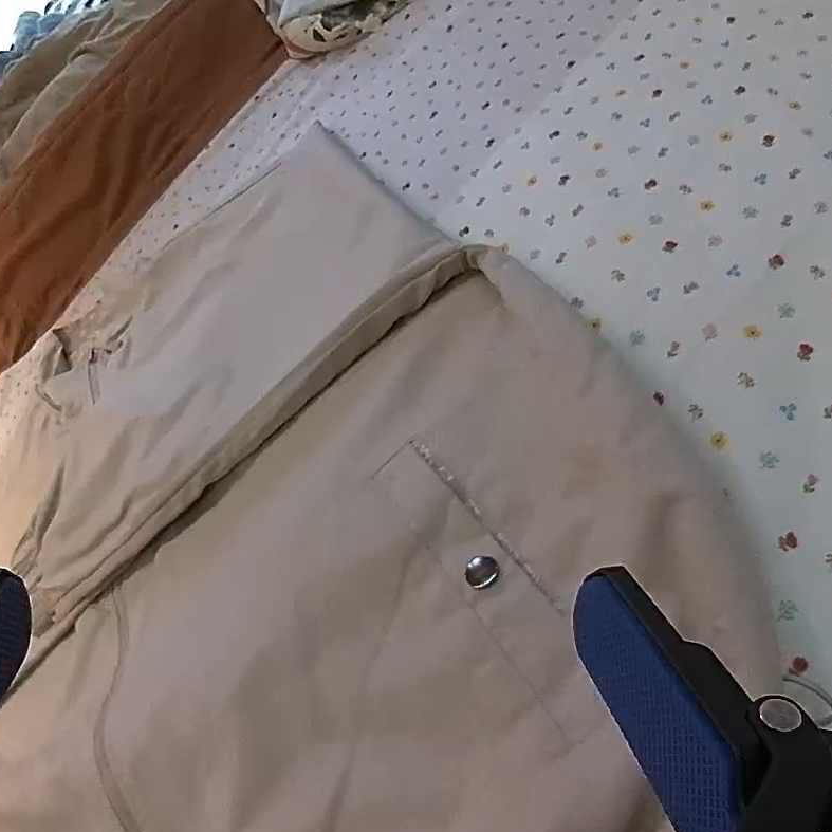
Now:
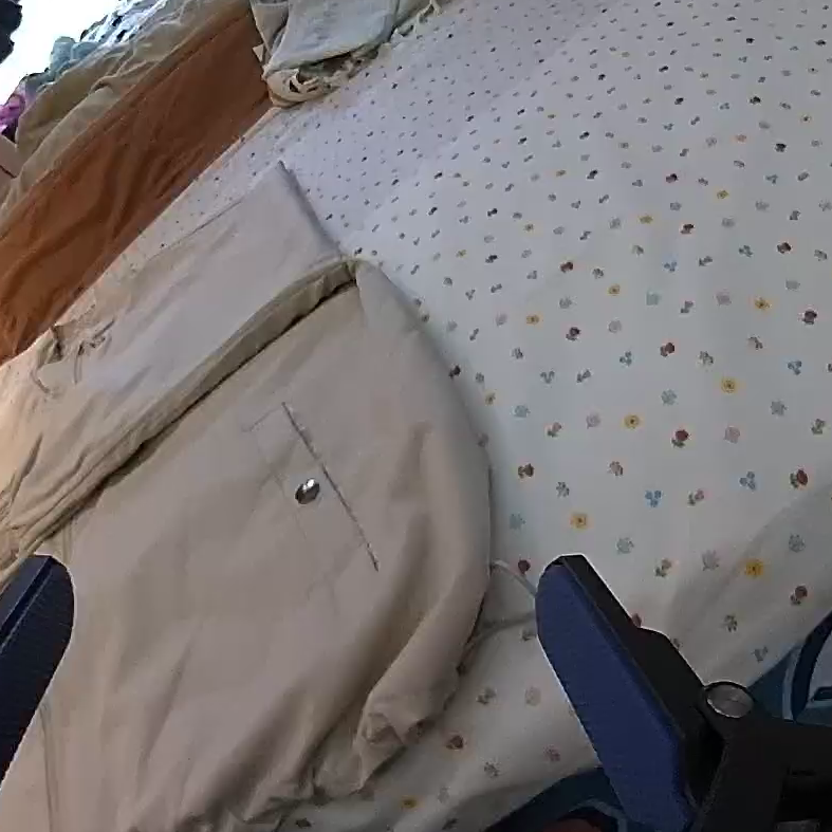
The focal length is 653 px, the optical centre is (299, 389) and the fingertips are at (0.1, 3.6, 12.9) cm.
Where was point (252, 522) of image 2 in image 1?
[405, 612]
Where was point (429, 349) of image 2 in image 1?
[626, 373]
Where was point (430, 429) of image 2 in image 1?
[685, 498]
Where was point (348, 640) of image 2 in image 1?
[596, 787]
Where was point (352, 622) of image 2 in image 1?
[595, 761]
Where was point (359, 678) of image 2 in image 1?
out of view
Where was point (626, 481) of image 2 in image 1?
out of view
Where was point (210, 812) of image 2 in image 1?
out of view
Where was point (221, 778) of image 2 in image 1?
out of view
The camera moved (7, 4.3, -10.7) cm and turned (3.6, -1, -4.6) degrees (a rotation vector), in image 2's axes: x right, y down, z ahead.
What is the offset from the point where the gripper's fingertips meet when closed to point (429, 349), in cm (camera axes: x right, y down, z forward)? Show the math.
Match in image 1: (626, 373)
Lens distortion: too large to triangulate
Depth ≈ 34.6 cm
Right of the camera = (x - centre x) * depth / focal length = (429 - 299) * 34.6 / 653 = 6.9 cm
Down from the camera = (y - centre y) * depth / focal length = (349 - 389) * 34.6 / 653 = -2.1 cm
Offset = (right, down, depth) - fingertips = (6.9, -2.1, 34.6) - (0.1, 3.6, 12.9) = (6.8, -5.7, 21.7) cm
Would closing now pinch that exact spot? no
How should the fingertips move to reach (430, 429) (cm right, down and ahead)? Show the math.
Match in image 1: (685, 498)
Lens distortion: too large to triangulate
Depth ≈ 30.0 cm
Right of the camera = (x - centre x) * depth / focal length = (430 - 299) * 30.0 / 653 = 6.0 cm
Down from the camera = (y - centre y) * depth / focal length = (429 - 389) * 30.0 / 653 = 1.8 cm
Offset = (right, down, depth) - fingertips = (6.0, 1.8, 30.0) - (0.1, 3.6, 12.9) = (5.9, -1.8, 17.1) cm
Would closing now pinch that exact spot? no
